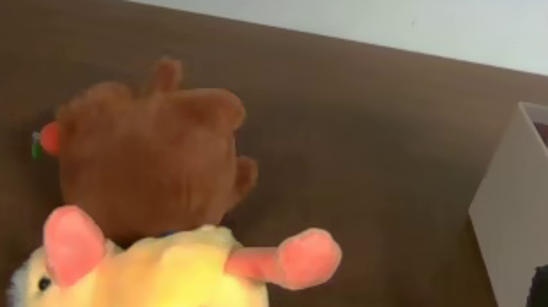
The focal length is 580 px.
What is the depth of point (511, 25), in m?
0.612
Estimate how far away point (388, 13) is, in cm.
61.4
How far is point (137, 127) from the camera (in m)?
0.298
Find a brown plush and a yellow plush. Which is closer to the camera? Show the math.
Brown plush: at (158, 177), depth ≈ 28.9 cm
Yellow plush: at (158, 306), depth ≈ 21.9 cm
Comparison: 21.9 < 28.9
Closer: yellow plush
